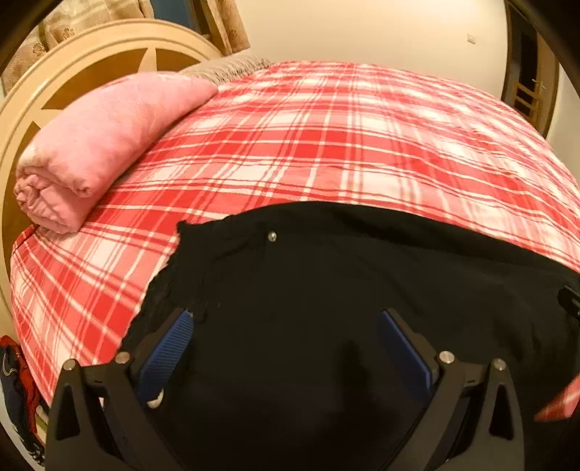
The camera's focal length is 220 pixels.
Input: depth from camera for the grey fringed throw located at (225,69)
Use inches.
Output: around 26.1 inches
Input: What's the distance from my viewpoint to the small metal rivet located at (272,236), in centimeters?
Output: around 19.1 centimeters
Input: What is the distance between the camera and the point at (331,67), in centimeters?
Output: around 65.7 centimeters
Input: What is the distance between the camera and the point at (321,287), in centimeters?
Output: around 16.3 centimeters
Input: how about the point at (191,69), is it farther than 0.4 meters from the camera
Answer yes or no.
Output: yes
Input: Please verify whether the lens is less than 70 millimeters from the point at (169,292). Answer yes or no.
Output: no
